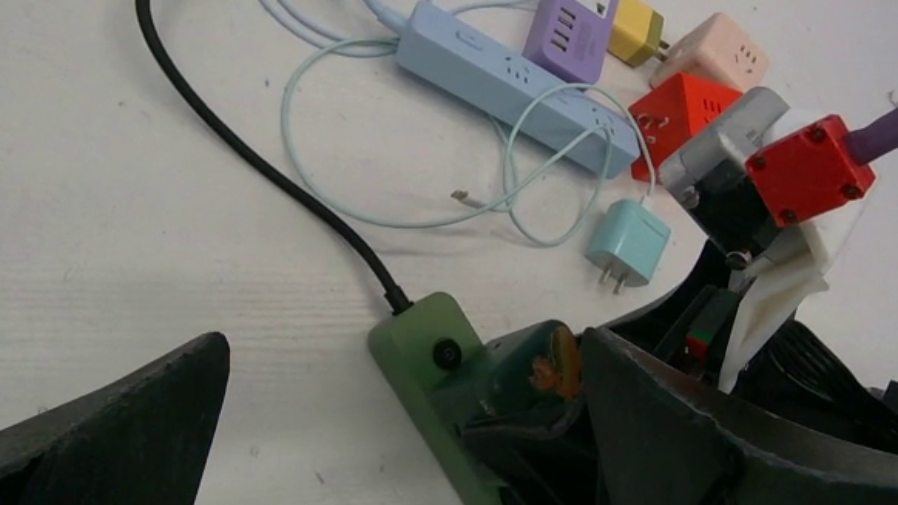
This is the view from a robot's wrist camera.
Q1. Put a dot at the midpoint of the long green power strip at x=403, y=342 and the red cube adapter at x=684, y=104: is the red cube adapter at x=684, y=104 to the dot's right or left?
A1. Right

Q2. If you listed the objects in the order a Hebrew reader scans a line, which comes last, the long green power strip at x=403, y=342 or the red cube adapter at x=684, y=104?
A2. The long green power strip

Q3. Which of the blue power strip at x=440, y=48 or the long green power strip at x=403, y=342 would a wiper moving downward from the image's top border reach sooner?
A3. The blue power strip

